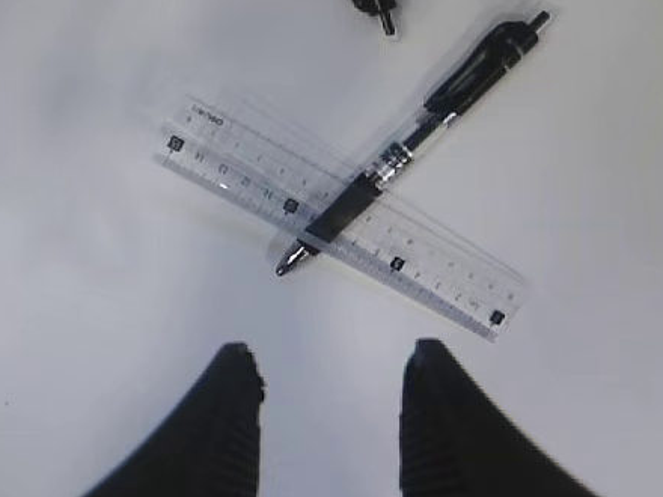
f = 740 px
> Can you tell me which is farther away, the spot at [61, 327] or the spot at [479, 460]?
the spot at [61, 327]
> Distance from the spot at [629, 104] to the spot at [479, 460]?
24.8cm
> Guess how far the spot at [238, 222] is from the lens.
30.2cm
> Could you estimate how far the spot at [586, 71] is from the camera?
29.1cm
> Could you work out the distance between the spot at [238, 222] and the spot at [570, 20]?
15.4cm
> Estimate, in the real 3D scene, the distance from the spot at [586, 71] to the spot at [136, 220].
19.1cm
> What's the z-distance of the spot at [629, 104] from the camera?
29.4cm
